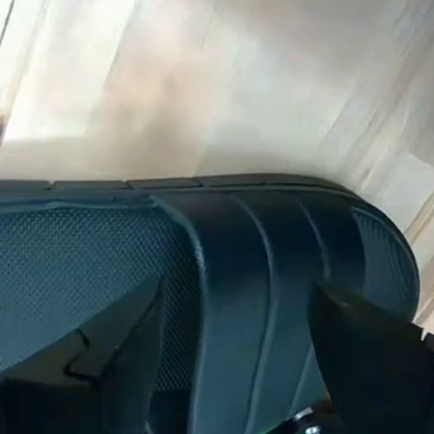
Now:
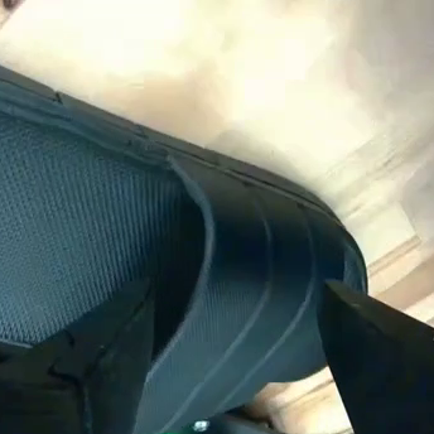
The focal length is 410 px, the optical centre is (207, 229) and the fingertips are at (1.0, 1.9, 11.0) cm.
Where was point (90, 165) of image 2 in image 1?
[90, 227]
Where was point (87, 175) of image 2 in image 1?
[91, 236]
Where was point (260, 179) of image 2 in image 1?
[242, 184]
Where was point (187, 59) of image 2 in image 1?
[143, 113]
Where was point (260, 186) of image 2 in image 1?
[242, 189]
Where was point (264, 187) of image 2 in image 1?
[246, 189]
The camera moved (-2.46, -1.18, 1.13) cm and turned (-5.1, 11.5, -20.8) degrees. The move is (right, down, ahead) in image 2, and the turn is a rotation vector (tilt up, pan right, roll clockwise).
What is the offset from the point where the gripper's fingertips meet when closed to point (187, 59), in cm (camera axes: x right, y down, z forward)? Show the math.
Match in image 1: (143, 113)
Lens distortion: small
With the camera's turn undone = (143, 113) rotated by (5.1, -11.5, 20.8) degrees = (110, 35)
Shift in x = 110 - 187 = -77 px
Pixels from centre = 110 - 207 = -97 px
Depth = (focal length × move right - pixels from centre × move ahead) / shift = (410 × (-2.46) - (-97) × 1.13) / (-77) = (-1008.6 - (-109.61)) / (-77) = -898.99 / (-77) = 11.7 cm
Right of the camera = (x - centre x) × depth / focal length = (187 - 207) × 11.7 / 410 = -0.6 cm
Down from the camera = (y - centre y) × depth / focal length = (59 - 229) × 11.7 / 410 = -4.9 cm
From the fingertips = (right, down, depth) - fingertips = (-0.6, -4.9, 11.7) - (1.0, 1.9, 11.0) = (-1.6, -6.8, 0.7) cm
Would closing now pinch that exact spot? no
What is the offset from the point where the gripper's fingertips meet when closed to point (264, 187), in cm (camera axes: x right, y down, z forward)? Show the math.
Match in image 1: (246, 189)
Lens distortion: small
With the camera's turn undone = (246, 189) rotated by (5.1, -11.5, 20.8) degrees = (184, 154)
Shift in x = 184 - 264 = -80 px
Pixels from centre = 184 - 207 = -23 px
Depth = (focal length × move right - pixels from centre × move ahead) / shift = (410 × (-2.46) - (-23) × 1.13) / (-80) = (-1008.6 - (-25.99)) / (-80) = -982.61 / (-80) = 12.3 cm
Right of the camera = (x - centre x) × depth / focal length = (264 - 207) × 12.3 / 410 = 1.7 cm
Down from the camera = (y - centre y) × depth / focal length = (187 - 229) × 12.3 / 410 = -1.3 cm
From the fingertips = (right, down, depth) - fingertips = (1.7, -1.3, 12.3) - (1.0, 1.9, 11.0) = (0.7, -3.2, 1.3) cm
Would closing now pinch that exact spot? no
